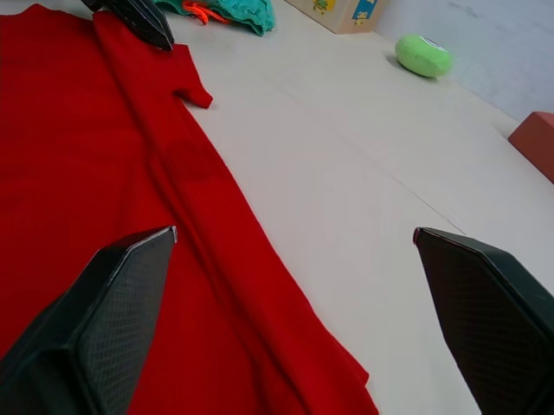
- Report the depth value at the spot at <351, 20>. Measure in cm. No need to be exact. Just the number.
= 61
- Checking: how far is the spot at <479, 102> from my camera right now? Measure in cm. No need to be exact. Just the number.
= 60
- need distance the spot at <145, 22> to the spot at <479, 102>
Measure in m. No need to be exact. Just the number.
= 0.56
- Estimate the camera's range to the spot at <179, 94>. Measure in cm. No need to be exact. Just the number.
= 31
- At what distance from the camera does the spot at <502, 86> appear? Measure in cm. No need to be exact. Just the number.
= 59
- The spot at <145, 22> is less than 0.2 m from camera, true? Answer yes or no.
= no
